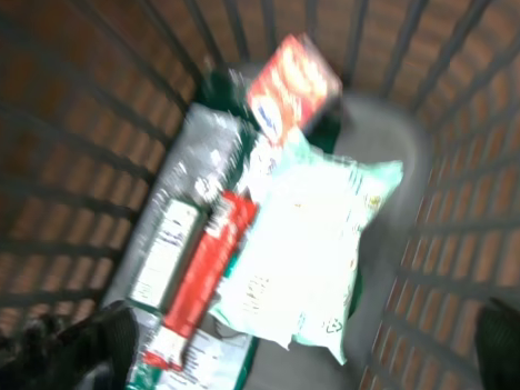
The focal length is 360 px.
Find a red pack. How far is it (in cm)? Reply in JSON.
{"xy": [235, 212], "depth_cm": 30.0}
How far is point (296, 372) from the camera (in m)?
0.292
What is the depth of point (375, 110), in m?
0.327
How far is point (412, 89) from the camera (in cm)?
28.8
